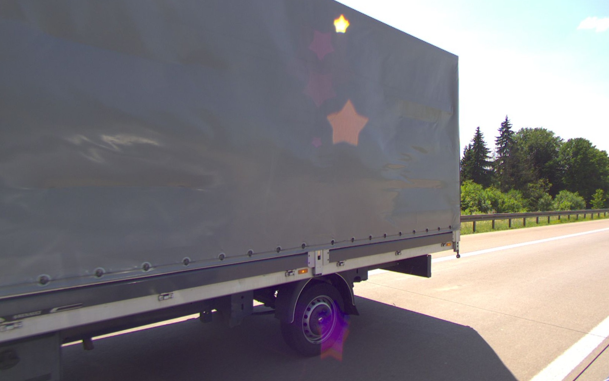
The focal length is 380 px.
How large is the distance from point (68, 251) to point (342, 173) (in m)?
2.13

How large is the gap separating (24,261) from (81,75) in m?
1.09

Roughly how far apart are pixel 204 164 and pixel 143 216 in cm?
51

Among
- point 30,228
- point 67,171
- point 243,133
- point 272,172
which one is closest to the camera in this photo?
point 30,228

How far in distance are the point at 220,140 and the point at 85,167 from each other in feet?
2.70

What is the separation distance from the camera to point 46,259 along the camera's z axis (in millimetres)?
2126

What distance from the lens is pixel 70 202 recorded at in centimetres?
224

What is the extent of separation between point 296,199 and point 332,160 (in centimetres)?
50

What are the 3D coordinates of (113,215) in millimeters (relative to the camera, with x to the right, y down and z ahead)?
(-1147, 146, 2272)

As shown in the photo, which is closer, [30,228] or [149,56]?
[30,228]

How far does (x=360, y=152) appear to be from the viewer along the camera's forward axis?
3.48 m

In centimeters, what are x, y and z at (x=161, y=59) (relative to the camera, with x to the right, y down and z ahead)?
(-88, -78, 236)

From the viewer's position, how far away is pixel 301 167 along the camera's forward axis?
10.2 ft

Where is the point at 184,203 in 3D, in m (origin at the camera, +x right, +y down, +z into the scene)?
(-0.78, 0.08, 2.46)

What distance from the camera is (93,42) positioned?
2.28 metres

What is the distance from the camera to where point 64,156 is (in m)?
2.26

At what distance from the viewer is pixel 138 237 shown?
230cm

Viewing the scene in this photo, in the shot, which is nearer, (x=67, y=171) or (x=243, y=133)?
(x=67, y=171)

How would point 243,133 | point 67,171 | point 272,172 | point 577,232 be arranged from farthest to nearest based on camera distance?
point 577,232 > point 272,172 > point 243,133 > point 67,171

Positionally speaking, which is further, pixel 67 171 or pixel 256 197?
pixel 256 197

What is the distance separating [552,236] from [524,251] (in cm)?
528

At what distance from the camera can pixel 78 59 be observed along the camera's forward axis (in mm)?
2233

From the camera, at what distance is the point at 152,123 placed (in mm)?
2305
